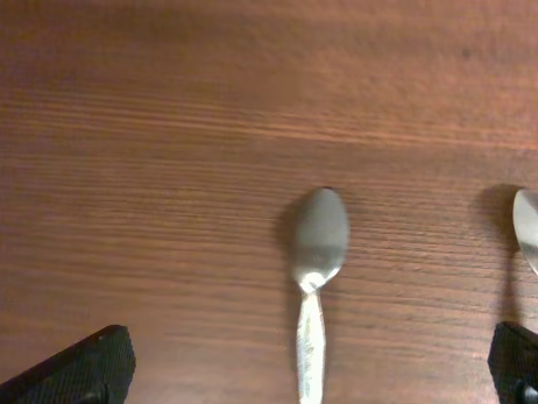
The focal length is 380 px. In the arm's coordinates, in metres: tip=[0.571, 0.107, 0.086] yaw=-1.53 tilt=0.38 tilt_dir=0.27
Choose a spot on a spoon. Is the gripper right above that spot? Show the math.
Spoon: pixel (321, 231)
Going straight down, the gripper lands at: (328, 269)
Error right in the image ≈ -0.003 m
Error up in the image ≈ 0.017 m
Image right, in the arm's axes = (cos(yaw), sin(yaw)) = (cos(-1.53), sin(-1.53)) = (0.041, -0.999)
Image up, in the arm's axes = (-sin(yaw), cos(yaw)) = (0.999, 0.041)
Move = error right * image right + error up * image up = -0.003 * (0.041, -0.999) + 0.017 * (0.999, 0.041) = (0.017, 0.004) m
Target = tip + move = (0.571, 0.107) + (0.017, 0.004) = (0.588, 0.111) m
Length of the move = sqrt(0.017^2 + 0.004^2) = 0.017 m
Lined up (within 0.02 m)? 0.017 < 0.02, so yes
